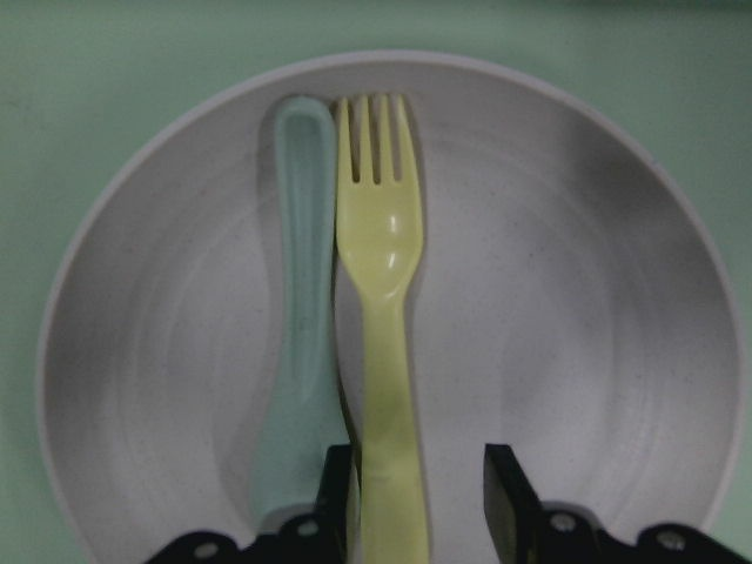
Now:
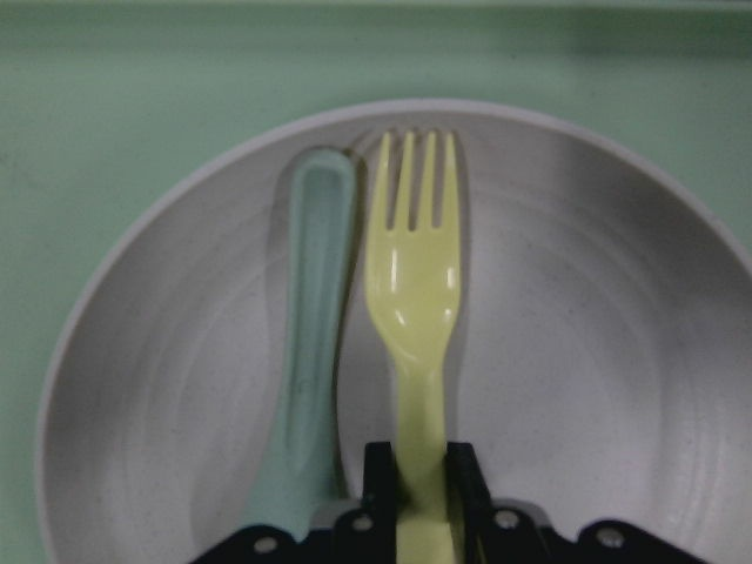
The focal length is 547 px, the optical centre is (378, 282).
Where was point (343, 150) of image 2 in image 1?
[320, 98]
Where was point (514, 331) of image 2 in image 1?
[479, 274]
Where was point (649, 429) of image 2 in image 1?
[602, 365]
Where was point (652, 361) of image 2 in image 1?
[605, 301]
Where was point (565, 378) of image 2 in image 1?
[526, 318]
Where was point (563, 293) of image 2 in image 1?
[524, 238]
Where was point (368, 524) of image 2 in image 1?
on the gripper
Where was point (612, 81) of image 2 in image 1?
[571, 40]
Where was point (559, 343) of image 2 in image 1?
[521, 285]
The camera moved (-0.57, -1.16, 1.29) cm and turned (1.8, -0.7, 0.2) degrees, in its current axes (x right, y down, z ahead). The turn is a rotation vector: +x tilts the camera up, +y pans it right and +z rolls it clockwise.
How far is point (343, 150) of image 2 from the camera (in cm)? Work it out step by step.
Match in image 1: (320, 98)
Lens distortion: small
Without the rotation = (320, 98) rotated by (-1.8, 0.7, -0.2) degrees = (327, 117)
Parallax in y = 117 − 150 = -33 px
Pixels from centre = 117 − 282 = -165 px
Depth = (focal length × move down − pixels from centre × move ahead) ÷ parallax = (547 × (-1.16) − (-165) × 1.29) ÷ (-33) = (-634.52 − (-212.85)) ÷ (-33) = -421.67 ÷ (-33) = 12.8 cm
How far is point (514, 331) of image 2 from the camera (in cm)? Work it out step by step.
Match in image 1: (479, 274)
Lens distortion: small
Without the rotation = (479, 274) rotated by (-1.8, 0.7, -0.2) degrees = (486, 291)
Parallax in y = 291 − 331 = -40 px
Pixels from centre = 291 − 282 = 9 px
Depth = (focal length × move down − pixels from centre × move ahead) ÷ parallax = (547 × (-1.16) − 9 × 1.29) ÷ (-40) = (-634.52 − 11.61) ÷ (-40) = -646.13 ÷ (-40) = 16.2 cm
